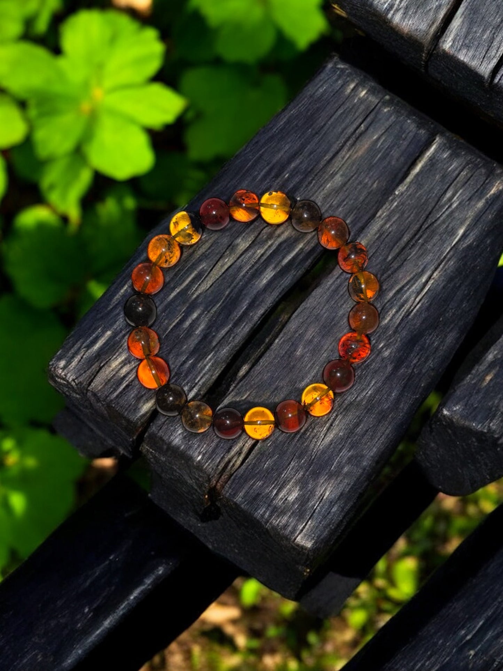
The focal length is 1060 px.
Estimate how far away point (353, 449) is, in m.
0.292
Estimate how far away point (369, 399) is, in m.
0.296
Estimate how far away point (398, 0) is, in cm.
29.3
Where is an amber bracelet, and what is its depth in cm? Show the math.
Pixel: (170, 257)
Edge pixels: (148, 388), (347, 239)
Apparent size = √((347 - 148)² + (388 - 239)²) = 249 px
Real size ≈ 7.0 cm
Distance = focal length · real size / apparent size = 1060 · 7.0 / 249 = 29.8 cm
